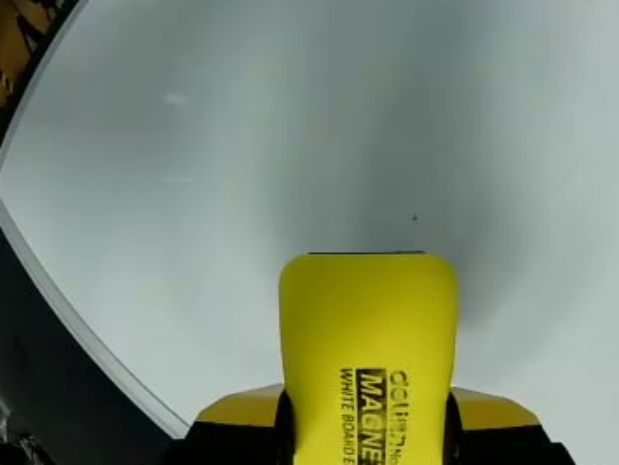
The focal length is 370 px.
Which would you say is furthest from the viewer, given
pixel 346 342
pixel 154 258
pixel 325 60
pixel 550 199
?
pixel 154 258

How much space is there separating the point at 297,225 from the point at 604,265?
0.15 metres

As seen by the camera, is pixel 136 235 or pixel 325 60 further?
pixel 136 235

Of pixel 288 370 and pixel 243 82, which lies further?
pixel 243 82

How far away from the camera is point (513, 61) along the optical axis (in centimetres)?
14.1

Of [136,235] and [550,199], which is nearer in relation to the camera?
[550,199]

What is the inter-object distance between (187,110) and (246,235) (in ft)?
0.25

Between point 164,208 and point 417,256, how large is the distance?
5.45 inches

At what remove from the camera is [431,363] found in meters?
0.09

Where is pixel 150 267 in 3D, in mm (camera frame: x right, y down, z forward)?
(-86, 18, 184)

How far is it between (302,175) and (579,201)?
0.13m

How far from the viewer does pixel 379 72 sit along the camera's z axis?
157mm

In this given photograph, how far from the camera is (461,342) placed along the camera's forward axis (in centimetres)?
14.6

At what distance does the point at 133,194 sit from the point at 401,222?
0.470 feet

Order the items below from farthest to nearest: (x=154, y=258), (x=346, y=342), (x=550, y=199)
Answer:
1. (x=154, y=258)
2. (x=550, y=199)
3. (x=346, y=342)

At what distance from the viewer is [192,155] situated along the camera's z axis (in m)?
0.18

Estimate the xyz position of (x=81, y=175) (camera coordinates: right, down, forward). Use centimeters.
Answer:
(-14.7, -3.6, 20.0)

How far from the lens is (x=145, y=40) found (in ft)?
0.63

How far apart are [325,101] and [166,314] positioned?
133mm

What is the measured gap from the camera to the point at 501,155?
0.14 meters

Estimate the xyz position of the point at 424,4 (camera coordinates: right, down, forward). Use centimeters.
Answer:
(5.3, -11.5, 15.2)

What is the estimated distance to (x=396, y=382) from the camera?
0.09 m

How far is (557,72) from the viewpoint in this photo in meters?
0.14
